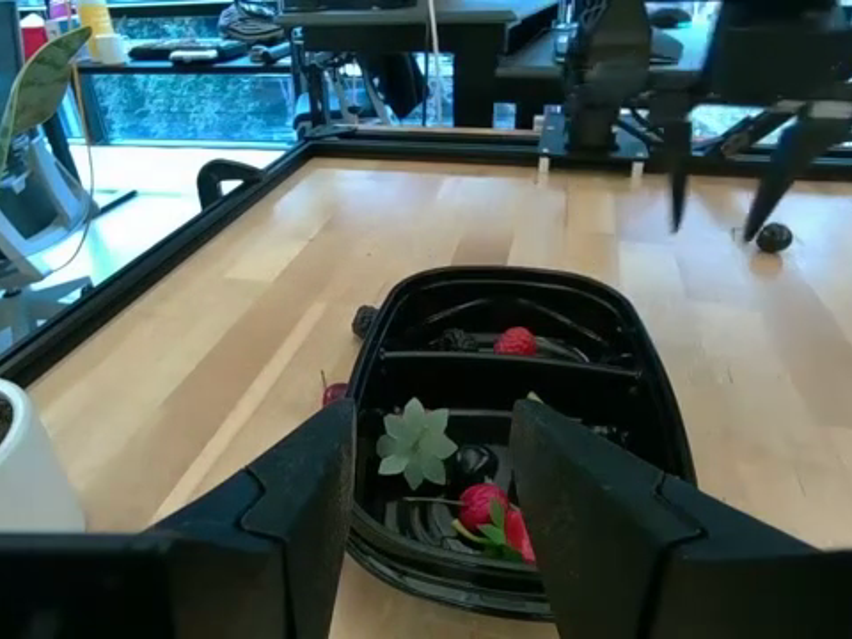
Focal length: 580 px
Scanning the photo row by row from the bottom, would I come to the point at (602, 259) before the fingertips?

No.

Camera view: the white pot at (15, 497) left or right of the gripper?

Left.

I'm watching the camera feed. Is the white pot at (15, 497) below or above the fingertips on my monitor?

Below.

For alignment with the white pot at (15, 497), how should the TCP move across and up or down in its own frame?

Left by 16 cm, down by 8 cm.

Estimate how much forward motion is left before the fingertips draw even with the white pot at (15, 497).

9 cm.

